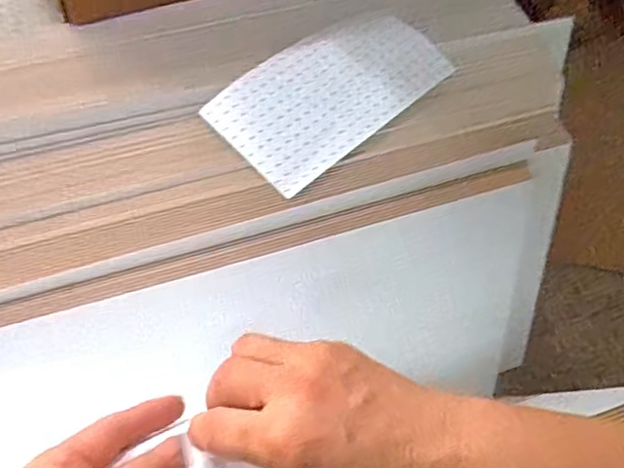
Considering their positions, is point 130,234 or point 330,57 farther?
point 130,234

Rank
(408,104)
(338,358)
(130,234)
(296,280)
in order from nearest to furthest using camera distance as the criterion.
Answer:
(338,358) < (408,104) < (130,234) < (296,280)

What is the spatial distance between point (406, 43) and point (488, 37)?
0.310ft

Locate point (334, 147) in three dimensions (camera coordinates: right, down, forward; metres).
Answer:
(0.021, -0.080, 0.568)

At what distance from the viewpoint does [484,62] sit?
635 mm

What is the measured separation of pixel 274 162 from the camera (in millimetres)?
550

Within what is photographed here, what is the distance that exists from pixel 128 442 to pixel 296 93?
15.01 inches

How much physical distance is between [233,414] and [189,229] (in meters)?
0.466

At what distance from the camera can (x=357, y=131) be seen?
0.582 metres

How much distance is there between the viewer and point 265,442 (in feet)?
0.810

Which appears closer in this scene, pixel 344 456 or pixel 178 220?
pixel 344 456

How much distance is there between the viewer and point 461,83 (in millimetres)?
620

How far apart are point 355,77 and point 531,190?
0.696 ft

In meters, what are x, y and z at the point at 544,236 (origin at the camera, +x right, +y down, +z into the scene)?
(0.254, 0.003, 0.674)

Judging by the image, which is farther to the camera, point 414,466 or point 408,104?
point 408,104

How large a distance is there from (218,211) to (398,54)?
0.264 metres

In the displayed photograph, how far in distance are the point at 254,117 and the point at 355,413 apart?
1.222 ft

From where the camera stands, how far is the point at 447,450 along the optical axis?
25.3 centimetres

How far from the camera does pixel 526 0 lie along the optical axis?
3.045 feet

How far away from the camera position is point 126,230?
69.6cm

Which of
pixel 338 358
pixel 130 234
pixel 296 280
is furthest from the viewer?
pixel 296 280

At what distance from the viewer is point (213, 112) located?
56.4cm

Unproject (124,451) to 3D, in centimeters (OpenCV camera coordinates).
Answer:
(-9.3, 10.7, 29.5)
